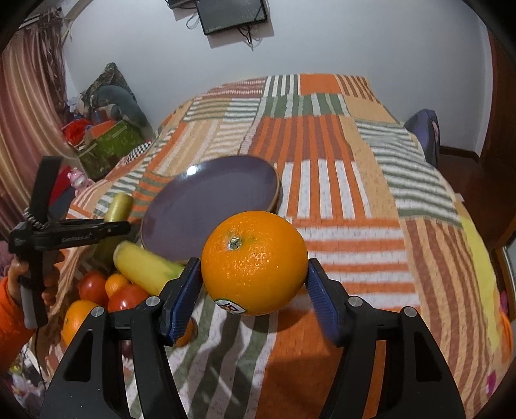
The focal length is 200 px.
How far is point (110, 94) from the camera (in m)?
1.04
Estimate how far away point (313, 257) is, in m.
0.17
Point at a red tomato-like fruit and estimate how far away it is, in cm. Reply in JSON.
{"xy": [126, 298], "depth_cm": 13.4}
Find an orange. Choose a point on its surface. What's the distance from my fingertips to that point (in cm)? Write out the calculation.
Where the fingertips would meet: pixel (253, 268), depth ≈ 12.9 cm
Orange: pixel (255, 256), depth ≈ 9.3 cm
Ahead = object depth − fingertip depth = 9.3 − 12.9 = -3.6 cm
Right of the fingertips ≈ 0.0 cm
Down from the fingertips ≈ -1.6 cm
Distance = √(ahead² + right² + down²) = √((-3.6)² + 0.0² + (-1.6)²) = 3.9 cm
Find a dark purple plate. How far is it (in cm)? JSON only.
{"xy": [215, 190], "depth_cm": 27.3}
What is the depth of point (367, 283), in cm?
13.4
